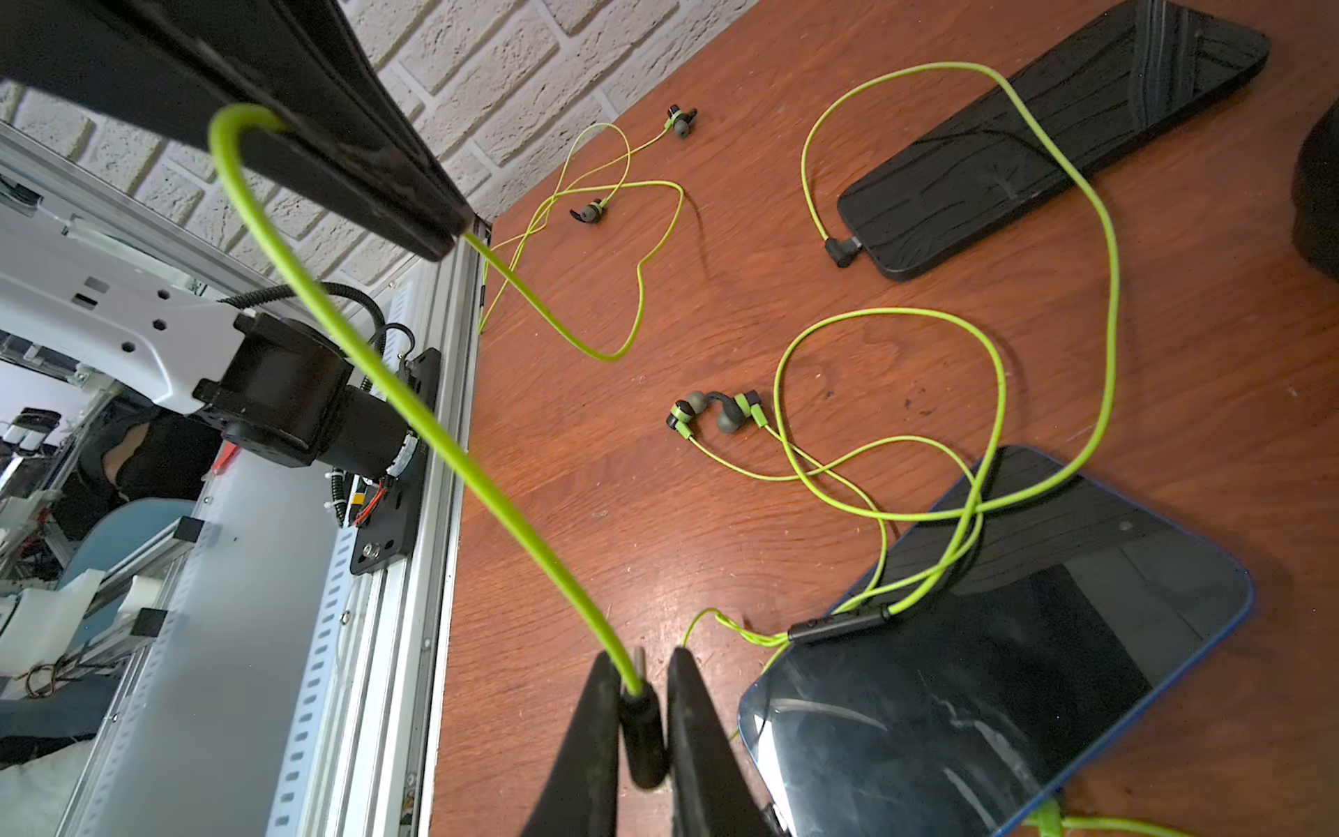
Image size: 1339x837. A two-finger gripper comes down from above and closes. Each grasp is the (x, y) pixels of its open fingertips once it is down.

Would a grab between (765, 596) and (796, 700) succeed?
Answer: No

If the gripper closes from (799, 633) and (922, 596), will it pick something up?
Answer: No

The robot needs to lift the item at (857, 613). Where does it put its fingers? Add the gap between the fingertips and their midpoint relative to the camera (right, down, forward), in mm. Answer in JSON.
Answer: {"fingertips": [[845, 564], [898, 665]], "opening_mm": 34, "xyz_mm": [79, 66, 166]}

